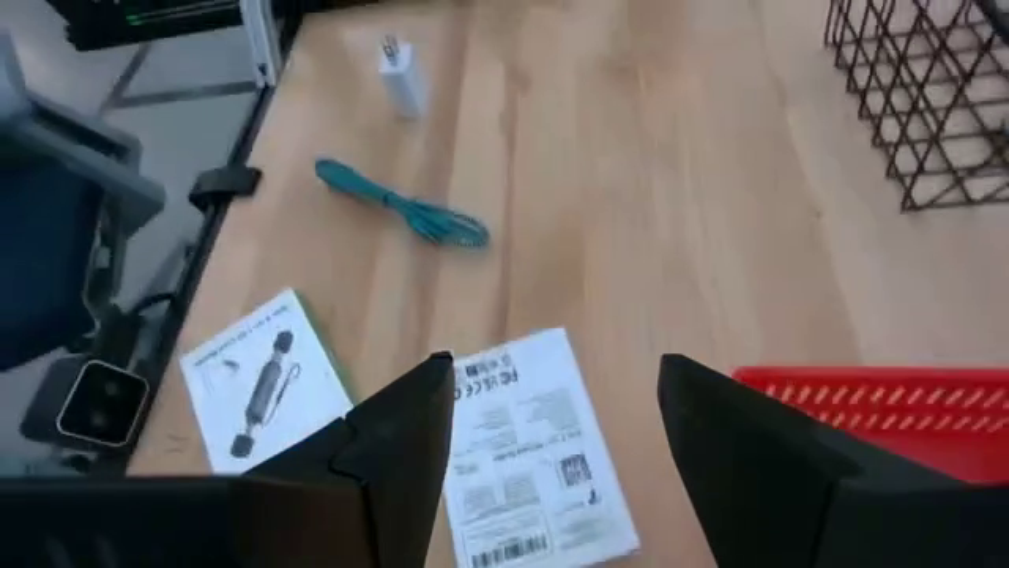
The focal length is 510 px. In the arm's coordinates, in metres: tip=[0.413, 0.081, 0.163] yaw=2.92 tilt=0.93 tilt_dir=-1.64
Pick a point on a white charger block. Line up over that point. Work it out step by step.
White charger block: pixel (401, 71)
Going straight down, the gripper lands at: (596, 499)
Offset right in the picture ~ -0.116 m
Offset up in the picture ~ 0.299 m
Picture right, in the arm's axes = (cos(yaw), sin(yaw)) = (cos(2.92), sin(2.92)) = (-0.976, 0.220)
Picture up, in the arm's axes = (-sin(yaw), cos(yaw)) = (-0.220, -0.976)
Move = offset right * picture right + offset up * picture up = -0.116 * (-0.976, 0.220) + 0.299 * (-0.220, -0.976) = (0.047, -0.317) m
Goal = tip + move = (0.413, 0.081) + (0.047, -0.317) = (0.460, -0.236) m
Distance to move = sqrt(0.047**2 + (-0.317)**2) = 0.320 m
Already lined up (within 0.02 m)? 0.320 >= 0.02, so no
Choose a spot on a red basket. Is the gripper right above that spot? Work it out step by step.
Red basket: pixel (930, 412)
Going straight down, the gripper lands at: (596, 499)
Offset right in the picture ~ 0.146 m
Offset up in the picture ~ 0.028 m
Picture right, in the arm's axes = (cos(yaw), sin(yaw)) = (cos(2.92), sin(2.92)) = (-0.976, 0.220)
Picture up, in the arm's axes = (-sin(yaw), cos(yaw)) = (-0.220, -0.976)
Move = offset right * picture right + offset up * picture up = 0.146 * (-0.976, 0.220) + 0.028 * (-0.220, -0.976) = (-0.149, 0.005) m
Goal = tip + move = (0.413, 0.081) + (-0.149, 0.005) = (0.264, 0.086) m
Distance to move = sqrt((-0.149)**2 + 0.005**2) = 0.149 m
Lined up (within 0.02 m)? 0.149 >= 0.02, so no
